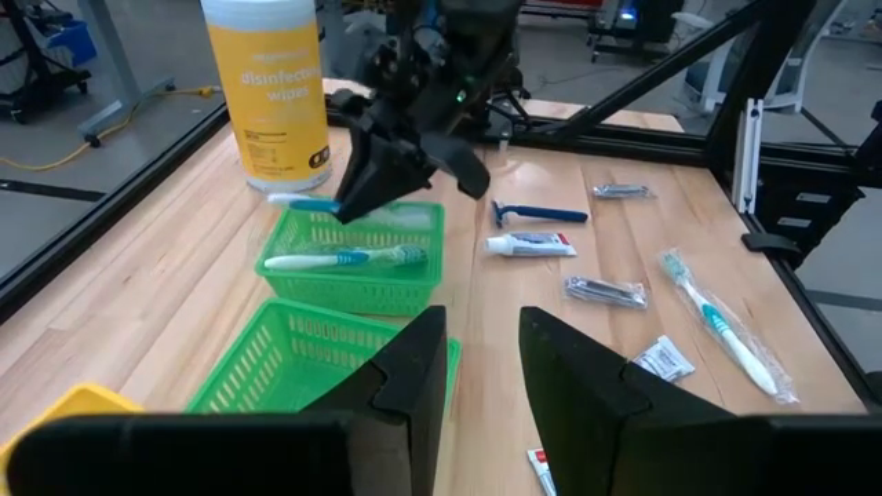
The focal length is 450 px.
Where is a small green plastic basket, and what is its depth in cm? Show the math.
Pixel: (375, 290)
Edge pixels: (259, 258), (443, 258)
Apparent span = 443 - 259 = 184 px
Real span ~ 15.0 cm
Distance from the camera = focal length * real span / apparent span = 450 * 15.0 / 184 = 36.7 cm
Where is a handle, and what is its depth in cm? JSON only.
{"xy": [571, 215], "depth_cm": 52.3}
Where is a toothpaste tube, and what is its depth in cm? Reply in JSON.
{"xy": [516, 243], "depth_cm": 46.6}
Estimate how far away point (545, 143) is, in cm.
65.7
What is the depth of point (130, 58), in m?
2.998
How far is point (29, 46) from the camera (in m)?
2.272
